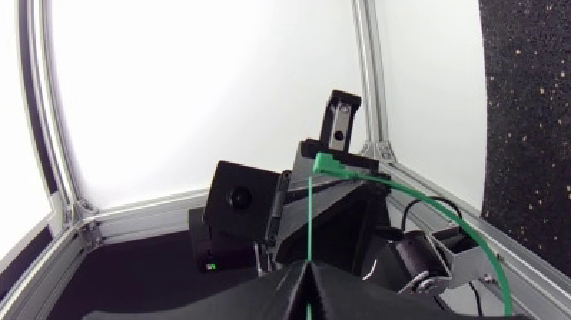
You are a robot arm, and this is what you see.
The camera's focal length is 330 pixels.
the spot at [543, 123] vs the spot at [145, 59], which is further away spot at [145, 59]
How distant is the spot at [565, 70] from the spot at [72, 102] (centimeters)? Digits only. 87.5
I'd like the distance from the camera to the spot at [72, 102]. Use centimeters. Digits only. 63.6
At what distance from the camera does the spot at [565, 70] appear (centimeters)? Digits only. 21.8
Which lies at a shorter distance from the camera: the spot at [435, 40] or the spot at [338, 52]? spot at [435, 40]
